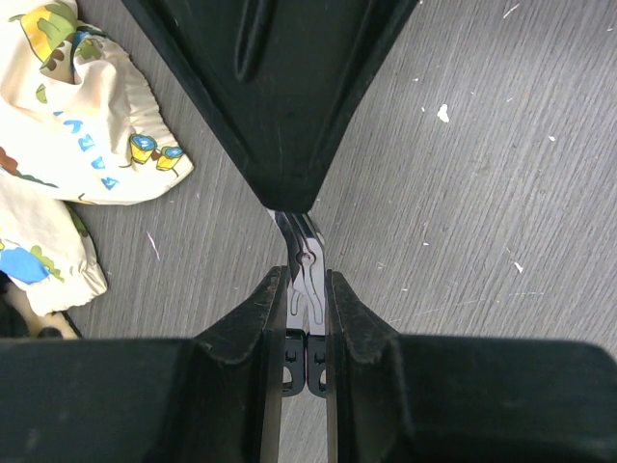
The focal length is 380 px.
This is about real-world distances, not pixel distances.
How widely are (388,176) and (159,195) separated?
166mm

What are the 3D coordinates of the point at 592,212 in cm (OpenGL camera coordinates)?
(16.6, 1.2, -21.9)

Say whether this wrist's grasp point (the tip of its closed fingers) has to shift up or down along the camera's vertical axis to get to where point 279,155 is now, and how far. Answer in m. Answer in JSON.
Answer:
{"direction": "up", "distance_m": 0.034}

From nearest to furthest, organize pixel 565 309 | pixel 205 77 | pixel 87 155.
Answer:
1. pixel 205 77
2. pixel 565 309
3. pixel 87 155

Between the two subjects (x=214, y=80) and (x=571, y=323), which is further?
(x=571, y=323)

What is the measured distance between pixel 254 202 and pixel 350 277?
0.291ft

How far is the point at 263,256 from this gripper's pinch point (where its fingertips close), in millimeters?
139

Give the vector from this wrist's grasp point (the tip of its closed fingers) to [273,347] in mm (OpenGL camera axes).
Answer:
(-6, -9, 65)

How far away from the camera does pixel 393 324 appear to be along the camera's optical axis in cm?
26.4

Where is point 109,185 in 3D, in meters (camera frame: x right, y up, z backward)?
(-0.143, 0.034, -0.268)

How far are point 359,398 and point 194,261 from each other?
26.9 centimetres

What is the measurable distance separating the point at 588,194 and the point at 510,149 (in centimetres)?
5.1

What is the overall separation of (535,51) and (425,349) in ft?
0.801

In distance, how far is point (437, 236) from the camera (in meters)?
0.246

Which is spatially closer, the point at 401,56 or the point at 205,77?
the point at 205,77

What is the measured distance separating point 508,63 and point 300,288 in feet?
0.610

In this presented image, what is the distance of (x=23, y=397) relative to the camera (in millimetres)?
32

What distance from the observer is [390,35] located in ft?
0.230

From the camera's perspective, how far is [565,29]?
0.208 m

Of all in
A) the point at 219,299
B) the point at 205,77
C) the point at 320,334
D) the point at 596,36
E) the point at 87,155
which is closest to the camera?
the point at 205,77

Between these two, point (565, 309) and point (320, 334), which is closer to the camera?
point (320, 334)

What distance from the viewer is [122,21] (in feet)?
0.933

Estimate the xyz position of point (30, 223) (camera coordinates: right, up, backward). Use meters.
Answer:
(-0.214, 0.008, -0.287)

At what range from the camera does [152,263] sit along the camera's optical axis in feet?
1.034

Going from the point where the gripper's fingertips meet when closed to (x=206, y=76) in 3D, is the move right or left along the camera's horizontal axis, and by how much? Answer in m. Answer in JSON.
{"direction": "left", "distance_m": 0.017}

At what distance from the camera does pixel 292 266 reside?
14.2 cm

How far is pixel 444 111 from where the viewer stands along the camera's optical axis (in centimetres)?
23.3
